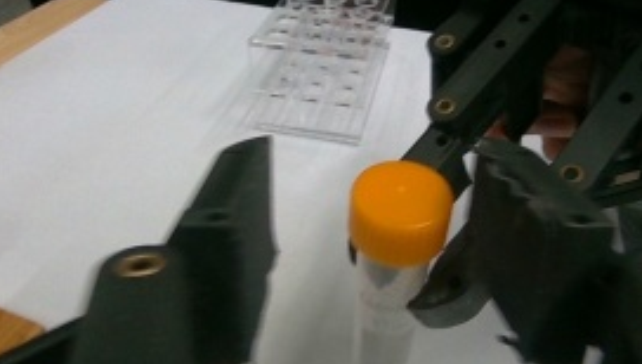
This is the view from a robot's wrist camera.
The camera depth at the spot at (x=289, y=197) is three hundred twenty-eight millimetres.
The camera depth at the spot at (x=130, y=299) is sixty-five millimetres.
The camera depth at the orange cap located at (x=400, y=211) is one hundred one millimetres.
The camera depth at the spot at (x=220, y=351) is eighty-eight millimetres.
The camera depth at the spot at (x=532, y=10) is one hundred forty-six millimetres.
The camera depth at the spot at (x=418, y=216) is one hundred one millimetres.
